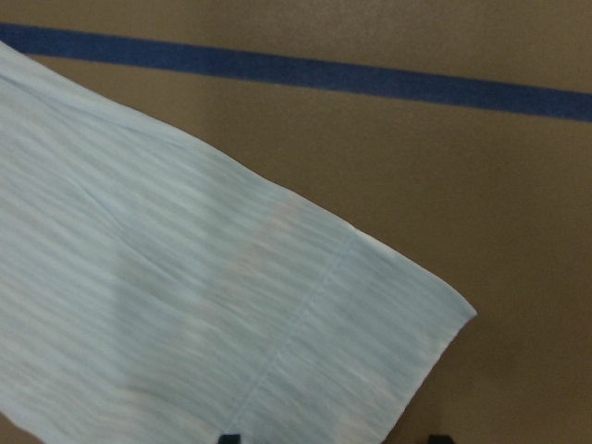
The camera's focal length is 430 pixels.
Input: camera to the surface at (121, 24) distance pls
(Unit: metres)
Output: The surface at (121, 24) sits about 0.151 metres away.
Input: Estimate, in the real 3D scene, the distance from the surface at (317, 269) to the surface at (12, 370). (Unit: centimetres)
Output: ~11.4 centimetres
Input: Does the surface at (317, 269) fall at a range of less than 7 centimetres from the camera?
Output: no
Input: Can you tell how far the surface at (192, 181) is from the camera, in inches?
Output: Approximately 5.9 inches.
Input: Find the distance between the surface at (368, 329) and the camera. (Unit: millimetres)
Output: Looks like 151 millimetres.
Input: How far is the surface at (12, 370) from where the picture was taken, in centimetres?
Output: Maybe 15.1 centimetres.
